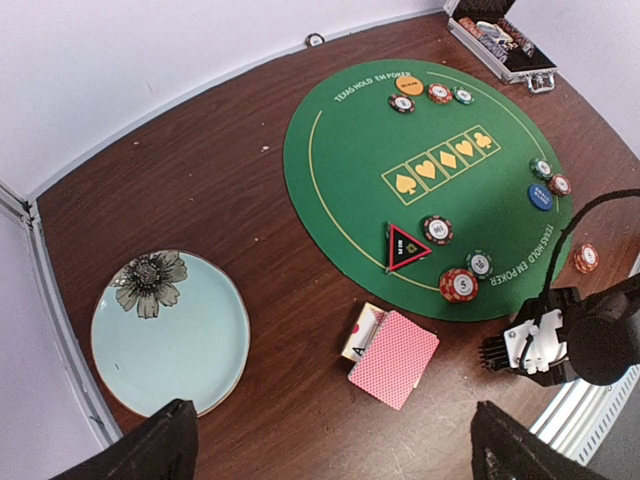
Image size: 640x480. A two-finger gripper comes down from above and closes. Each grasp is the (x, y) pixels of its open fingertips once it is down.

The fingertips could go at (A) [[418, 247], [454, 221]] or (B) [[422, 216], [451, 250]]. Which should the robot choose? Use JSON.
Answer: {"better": "B", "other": "blocked"}

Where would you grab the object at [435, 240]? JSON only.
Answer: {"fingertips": [[418, 217], [453, 248]]}

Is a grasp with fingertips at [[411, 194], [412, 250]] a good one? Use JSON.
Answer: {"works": false, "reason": "finger_hits_object"}

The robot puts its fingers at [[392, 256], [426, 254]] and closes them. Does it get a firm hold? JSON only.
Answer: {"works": false, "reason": "too_narrow"}

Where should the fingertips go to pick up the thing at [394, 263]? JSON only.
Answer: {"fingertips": [[375, 246], [440, 257]]}

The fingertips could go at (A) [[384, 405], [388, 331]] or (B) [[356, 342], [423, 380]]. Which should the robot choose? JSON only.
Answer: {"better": "B", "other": "finger_hits_object"}

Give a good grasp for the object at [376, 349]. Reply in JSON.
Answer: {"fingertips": [[357, 340], [423, 381]]}

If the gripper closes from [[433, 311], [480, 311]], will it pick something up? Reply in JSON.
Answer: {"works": false, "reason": "slips"}

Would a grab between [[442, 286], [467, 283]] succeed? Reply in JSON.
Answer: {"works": false, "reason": "too_narrow"}

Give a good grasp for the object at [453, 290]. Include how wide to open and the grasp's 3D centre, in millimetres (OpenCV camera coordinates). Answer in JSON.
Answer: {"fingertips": [[442, 265], [469, 309]], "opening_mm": 66, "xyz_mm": [159, 46, 398]}

